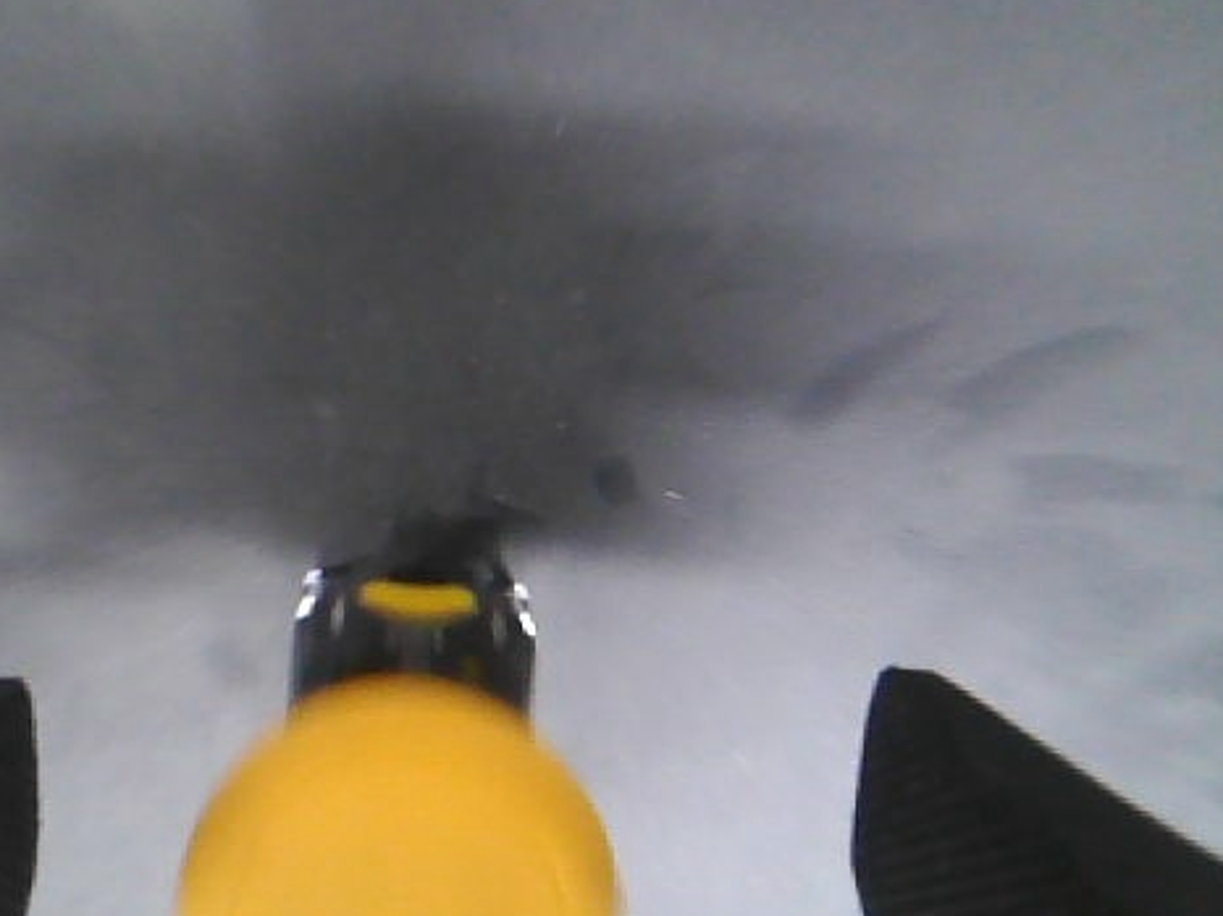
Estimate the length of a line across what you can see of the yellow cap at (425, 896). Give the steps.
Real size ≈ 3.7 cm
Opposite edges: (182, 896), (618, 896)
Apparent size = 618 - 182 = 436 px
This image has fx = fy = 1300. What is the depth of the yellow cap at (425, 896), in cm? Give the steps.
Distance from the camera = focal length × real size / apparent size = 1300 × 3.7 / 436 = 11.0 cm
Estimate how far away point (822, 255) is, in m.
0.184
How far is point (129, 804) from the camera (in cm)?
18.7
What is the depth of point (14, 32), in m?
0.178
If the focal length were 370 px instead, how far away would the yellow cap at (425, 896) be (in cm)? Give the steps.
Distance from the camera = focal length × real size / apparent size = 370 × 3.7 / 436 = 3.1 cm
